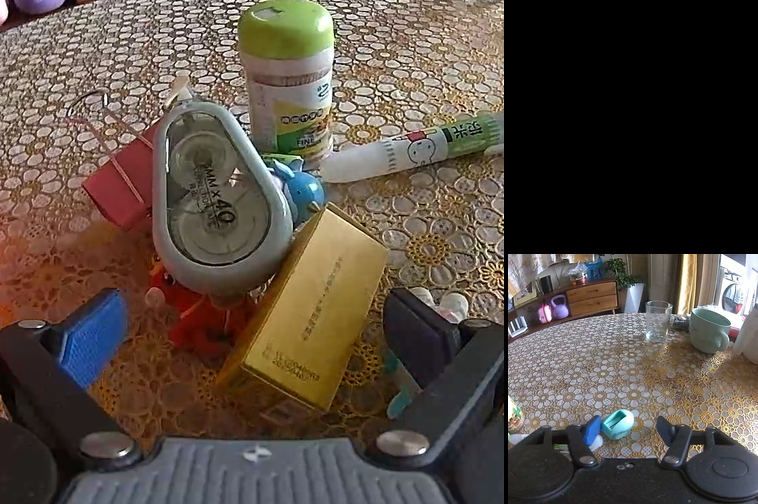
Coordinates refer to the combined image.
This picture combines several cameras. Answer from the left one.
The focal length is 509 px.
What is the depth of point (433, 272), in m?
0.20
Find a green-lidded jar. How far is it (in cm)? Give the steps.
Location: (291, 77)
Opposite edges: (246, 77), (332, 80)
Size in the image = sqrt((332 - 246)^2 + (80 - 77)^2) = 86 px
True size ≈ 3.9 cm
Depth = focal length * true size / size in the image = 509 * 3.9 / 86 = 23.1 cm
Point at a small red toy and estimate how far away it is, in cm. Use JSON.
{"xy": [204, 320], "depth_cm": 17.6}
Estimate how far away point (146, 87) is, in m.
0.34
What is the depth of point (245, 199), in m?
0.18
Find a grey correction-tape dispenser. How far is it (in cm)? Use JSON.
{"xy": [217, 192], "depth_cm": 18.3}
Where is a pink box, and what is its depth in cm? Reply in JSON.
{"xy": [119, 185], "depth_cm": 20.4}
